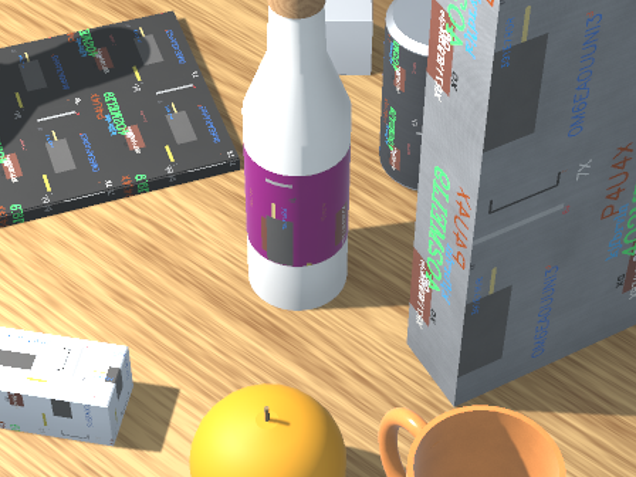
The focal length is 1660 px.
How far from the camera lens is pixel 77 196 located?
104.0 cm

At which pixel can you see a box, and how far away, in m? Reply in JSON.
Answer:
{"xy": [608, 110], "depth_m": 0.821}

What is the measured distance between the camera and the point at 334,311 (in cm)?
99.2

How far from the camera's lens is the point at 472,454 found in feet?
2.758

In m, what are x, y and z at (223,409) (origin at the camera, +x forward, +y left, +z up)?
(0.858, 0.049, -0.088)

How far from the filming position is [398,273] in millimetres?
1013

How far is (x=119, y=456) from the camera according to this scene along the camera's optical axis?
0.922 metres

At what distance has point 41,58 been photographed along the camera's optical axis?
1.126 metres

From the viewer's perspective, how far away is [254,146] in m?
0.905

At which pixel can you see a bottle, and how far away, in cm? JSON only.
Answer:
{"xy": [297, 148], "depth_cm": 89.1}

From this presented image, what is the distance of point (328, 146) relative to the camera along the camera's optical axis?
898 millimetres

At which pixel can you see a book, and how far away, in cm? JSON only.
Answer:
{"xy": [37, 129], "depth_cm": 108.0}
